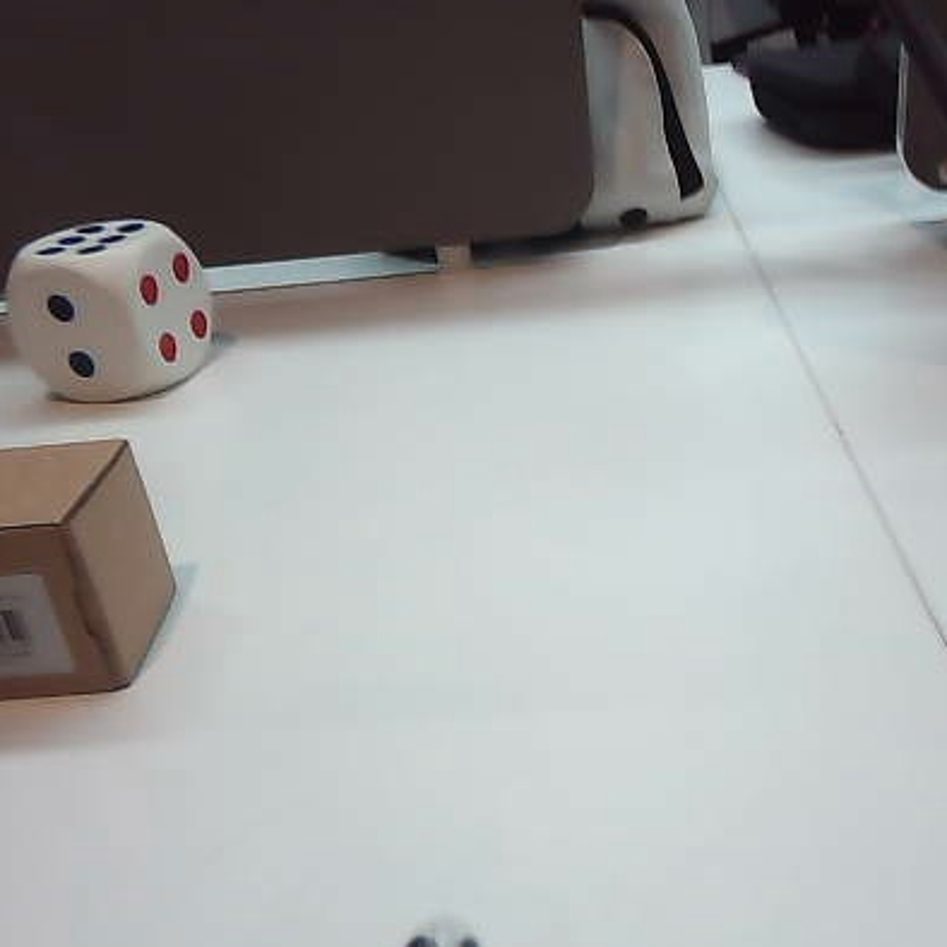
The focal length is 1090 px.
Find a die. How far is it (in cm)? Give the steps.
Pixel: (111, 308)
Edges: (12, 338), (206, 283)
Apparent span = √((206 − 12)² + (338 − 283)²) = 202 px
Physical span ≈ 10.9 cm
Depth = focal length × physical span ÷ apparent span = 1090 × 10.9 ÷ 202 = 58.8 cm
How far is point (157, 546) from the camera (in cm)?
41.8
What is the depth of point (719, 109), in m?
1.15
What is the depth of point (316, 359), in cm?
64.6
